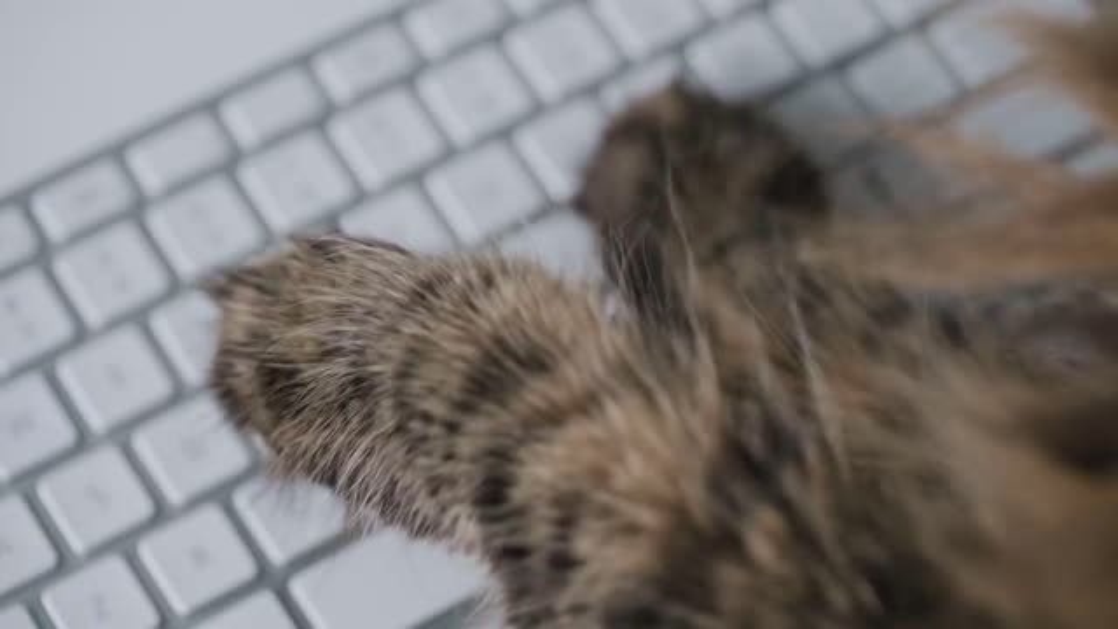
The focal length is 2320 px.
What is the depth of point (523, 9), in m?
0.43
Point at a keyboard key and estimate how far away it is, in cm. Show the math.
Pixel: (1040, 116)
Endpoints: (958, 123), (1090, 121)
Size in pixels = √((1090 − 958)² + (123 − 121)²) = 132 px
Actual size ≈ 2.4 cm
Depth = focal length × actual size ÷ size in pixels = 2320 × 2.4 ÷ 132 = 42.2 cm
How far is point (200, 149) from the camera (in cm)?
42.8
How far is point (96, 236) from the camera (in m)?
0.42
